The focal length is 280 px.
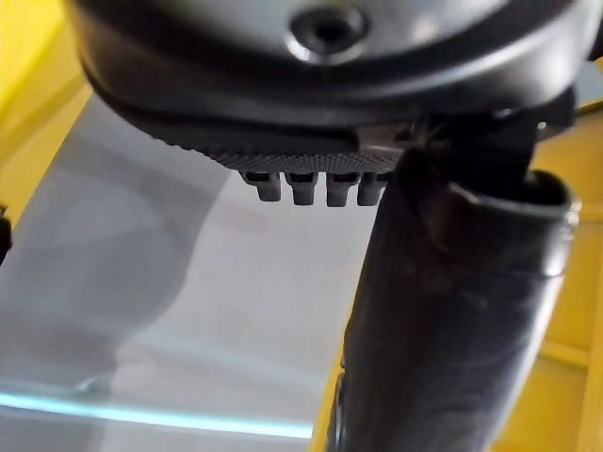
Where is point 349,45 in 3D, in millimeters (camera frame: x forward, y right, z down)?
(39, 5, -28)

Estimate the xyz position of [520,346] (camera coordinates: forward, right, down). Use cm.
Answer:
(4.5, 3.3, 1.6)

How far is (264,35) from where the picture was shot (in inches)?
1.52

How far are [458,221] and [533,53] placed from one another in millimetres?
24

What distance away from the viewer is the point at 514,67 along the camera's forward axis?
0.038 meters

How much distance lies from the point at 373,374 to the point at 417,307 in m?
0.018

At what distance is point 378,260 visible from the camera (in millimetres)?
54

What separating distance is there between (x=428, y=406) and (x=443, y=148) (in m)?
0.045

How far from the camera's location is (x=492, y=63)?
0.038m

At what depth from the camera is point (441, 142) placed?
0.147 feet

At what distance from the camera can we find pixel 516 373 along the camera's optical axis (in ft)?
0.154

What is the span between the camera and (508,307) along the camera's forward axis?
4.3 cm

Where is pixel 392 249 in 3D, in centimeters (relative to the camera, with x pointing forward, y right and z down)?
(5.1, 1.4, 0.1)

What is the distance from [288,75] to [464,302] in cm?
4.3

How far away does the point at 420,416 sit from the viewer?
52 mm

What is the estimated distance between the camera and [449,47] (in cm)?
3.8

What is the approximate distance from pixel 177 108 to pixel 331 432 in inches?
4.47
